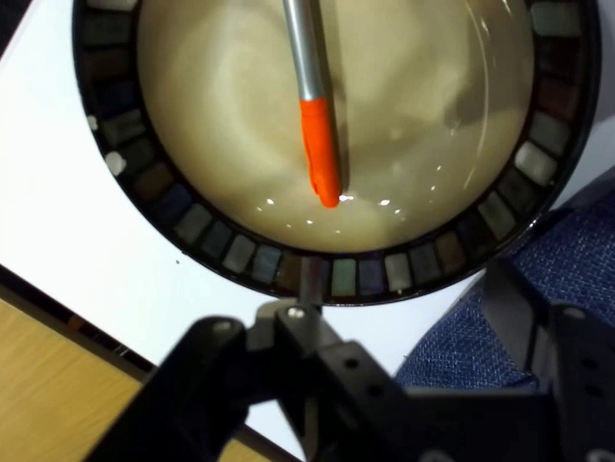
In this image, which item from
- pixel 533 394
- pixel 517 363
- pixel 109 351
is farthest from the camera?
pixel 109 351

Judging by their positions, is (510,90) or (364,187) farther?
(364,187)

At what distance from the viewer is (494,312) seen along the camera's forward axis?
0.506ft

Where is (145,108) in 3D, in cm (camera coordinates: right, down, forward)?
(-7.2, -5.4, 20.9)

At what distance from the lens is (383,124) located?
23.4cm

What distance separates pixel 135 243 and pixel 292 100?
0.15m

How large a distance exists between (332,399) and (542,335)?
0.210 ft

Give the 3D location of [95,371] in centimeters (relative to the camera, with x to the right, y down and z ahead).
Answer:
(-18.3, 12.2, 40.9)

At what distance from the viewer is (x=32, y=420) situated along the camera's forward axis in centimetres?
47.9

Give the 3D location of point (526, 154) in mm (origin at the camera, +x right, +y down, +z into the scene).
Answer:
(93, -32, 197)

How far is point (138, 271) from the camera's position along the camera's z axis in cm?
33.3

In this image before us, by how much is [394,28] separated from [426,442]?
18.4 centimetres

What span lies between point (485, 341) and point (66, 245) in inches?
11.20

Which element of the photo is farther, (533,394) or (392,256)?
(392,256)

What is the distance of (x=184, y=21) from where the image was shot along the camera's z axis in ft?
0.66

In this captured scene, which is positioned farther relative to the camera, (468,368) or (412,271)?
(468,368)

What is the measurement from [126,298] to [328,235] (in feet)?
0.60

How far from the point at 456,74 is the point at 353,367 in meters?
0.16

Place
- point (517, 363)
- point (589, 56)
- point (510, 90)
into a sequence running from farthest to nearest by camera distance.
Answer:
point (510, 90) > point (589, 56) > point (517, 363)

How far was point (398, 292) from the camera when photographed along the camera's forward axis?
0.23 m

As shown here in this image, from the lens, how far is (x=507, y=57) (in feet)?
0.63

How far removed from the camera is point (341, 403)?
0.09 m

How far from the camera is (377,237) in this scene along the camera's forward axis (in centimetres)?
24.9
